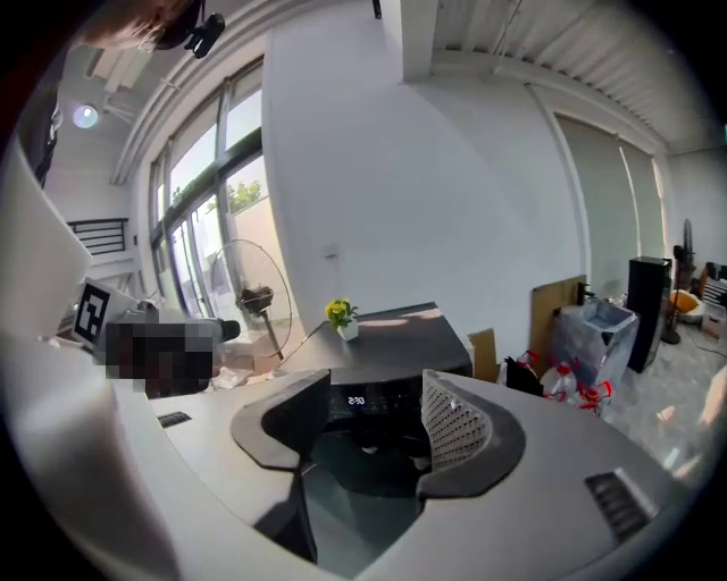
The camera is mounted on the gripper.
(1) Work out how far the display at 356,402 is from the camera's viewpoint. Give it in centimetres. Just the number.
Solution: 38.3
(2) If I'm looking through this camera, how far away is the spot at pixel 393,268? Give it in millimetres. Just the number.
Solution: 1082
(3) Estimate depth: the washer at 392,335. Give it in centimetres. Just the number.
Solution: 58.6
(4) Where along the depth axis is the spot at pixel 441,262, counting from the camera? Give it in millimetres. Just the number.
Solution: 1032
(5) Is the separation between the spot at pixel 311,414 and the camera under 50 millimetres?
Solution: nope
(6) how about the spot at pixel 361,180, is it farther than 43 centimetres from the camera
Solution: yep
